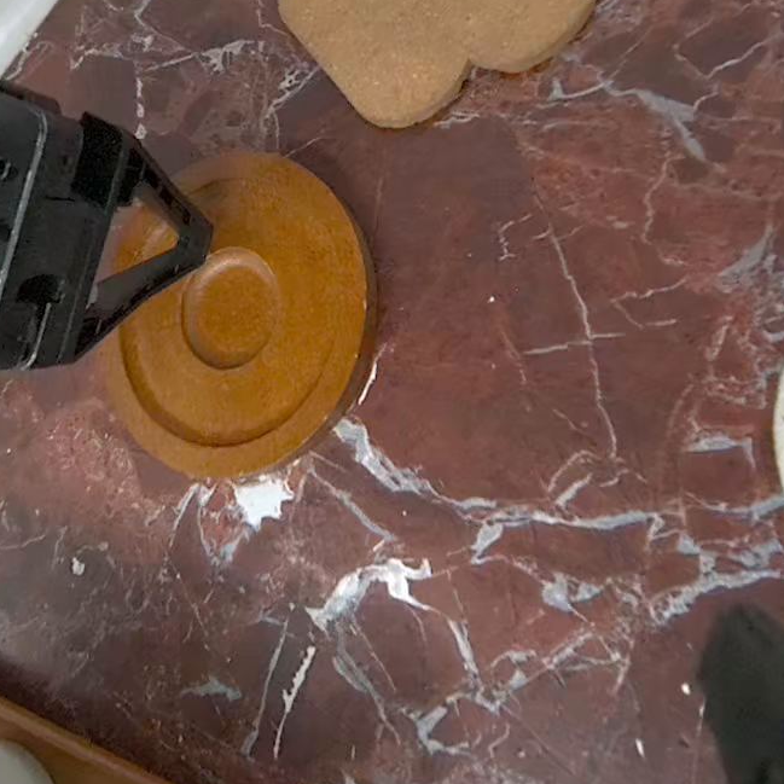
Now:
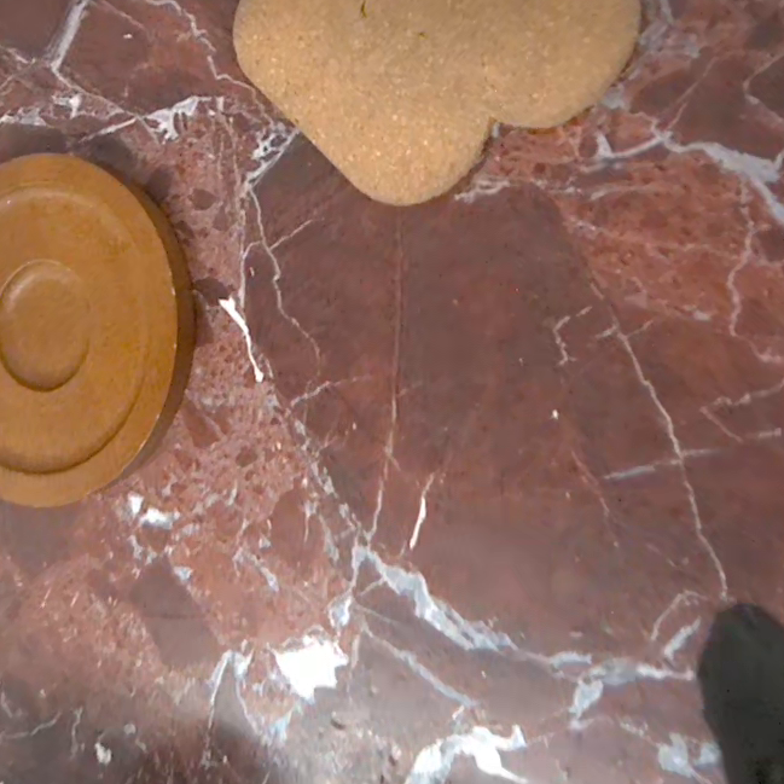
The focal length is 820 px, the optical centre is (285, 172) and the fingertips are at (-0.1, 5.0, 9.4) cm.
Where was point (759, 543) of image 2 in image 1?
[647, 413]
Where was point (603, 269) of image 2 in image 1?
[546, 185]
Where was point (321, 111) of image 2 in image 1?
[337, 49]
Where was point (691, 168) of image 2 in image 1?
[625, 108]
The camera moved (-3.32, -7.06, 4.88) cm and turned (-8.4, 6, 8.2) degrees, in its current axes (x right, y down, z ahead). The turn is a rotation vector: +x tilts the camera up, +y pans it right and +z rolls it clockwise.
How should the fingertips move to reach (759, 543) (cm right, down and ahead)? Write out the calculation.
In image 1: (647, 413)
Lens distortion: small
Corrected for the turn = (647, 413) rotated by (8.4, -6, -8.2) degrees = (561, 236)
Parallax in y = 236 - 543 = -307 px
Pixels from centre = 236 - 172 = 64 px
Depth = (focal length * move down - pixels from centre * move ahead) / parallax = (820 * (-7.06) - 64 * 4.88) / (-307) = (-5789.2 - 312.32) / (-307) = -6101.52 / (-307) = 19.9 cm
Right of the camera: about 11.6 cm
Down from the camera: about 8.4 cm
Offset = (right, down, depth) - fingertips = (11.6, 8.4, 19.9) - (-0.1, 5.0, 9.4) = (11.7, 3.4, 10.5) cm
Between the fingers? no
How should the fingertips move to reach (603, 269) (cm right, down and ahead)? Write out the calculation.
In image 1: (546, 185)
Lens distortion: small
Corrected for the turn = (546, 185) rotated by (8.4, -6, -8.2) degrees = (447, 35)
Parallax in y = 35 - 269 = -234 px
Pixels from centre = 35 - 172 = -137 px
Depth = (focal length * move down - pixels from centre * move ahead) / parallax = (820 * (-7.06) - (-137) * 4.88) / (-234) = (-5789.2 - (-668.56)) / (-234) = -5120.64 / (-234) = 21.9 cm
Right of the camera: about 8.5 cm
Down from the camera: about 2.4 cm
Offset = (right, down, depth) - fingertips = (8.5, 2.4, 21.9) - (-0.1, 5.0, 9.4) = (8.6, -2.6, 12.5) cm
Between the fingers? no
